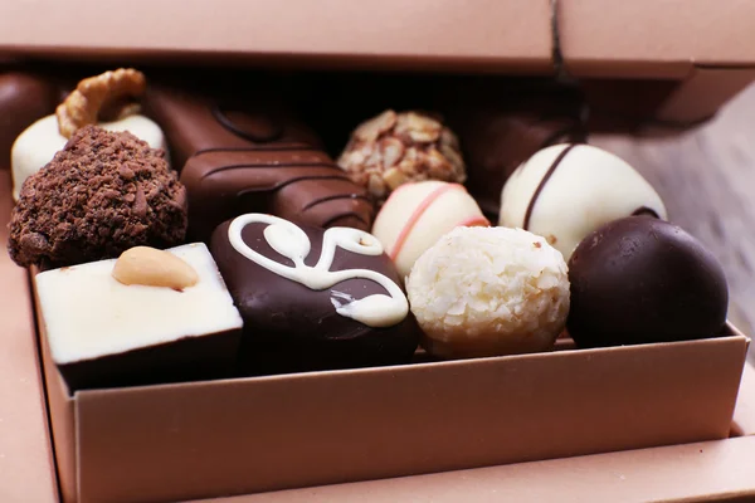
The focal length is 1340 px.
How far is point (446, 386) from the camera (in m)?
0.201
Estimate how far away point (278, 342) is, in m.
0.204
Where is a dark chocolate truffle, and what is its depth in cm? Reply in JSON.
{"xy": [303, 307], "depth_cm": 20.5}
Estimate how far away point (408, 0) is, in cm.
26.3
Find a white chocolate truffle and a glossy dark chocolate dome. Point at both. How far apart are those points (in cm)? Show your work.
White chocolate truffle: at (137, 321), depth ≈ 19.4 cm
Glossy dark chocolate dome: at (644, 286), depth ≈ 21.2 cm
Offset across the image ≈ 7.7 cm
Depth offset = 21.2 − 19.4 = 1.8 cm
Distance = √(offset across the image² + depth offset²) = √(7.7² + 1.8²) = 7.9 cm
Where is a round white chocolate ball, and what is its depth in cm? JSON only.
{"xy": [574, 194], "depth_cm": 24.4}
